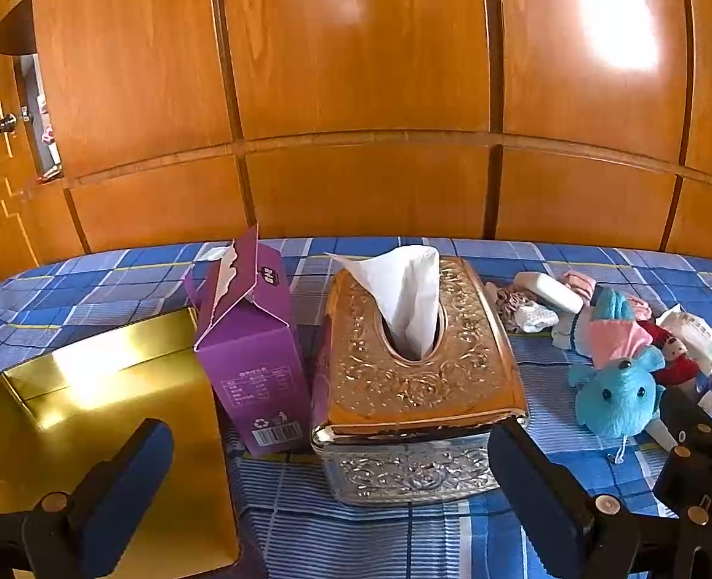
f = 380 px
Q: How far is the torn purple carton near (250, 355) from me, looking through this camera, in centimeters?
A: Roughly 21.6 centimeters.
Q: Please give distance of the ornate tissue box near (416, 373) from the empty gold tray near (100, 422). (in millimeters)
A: Just about 316 millimeters.
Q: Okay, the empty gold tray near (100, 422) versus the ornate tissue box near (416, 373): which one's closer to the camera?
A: The ornate tissue box is the nearer one.
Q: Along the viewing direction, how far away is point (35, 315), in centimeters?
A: The depth is 46.4 centimeters.
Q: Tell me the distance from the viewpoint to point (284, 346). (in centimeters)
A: That's 22.0 centimeters.
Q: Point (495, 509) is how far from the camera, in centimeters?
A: Roughly 21.4 centimeters.
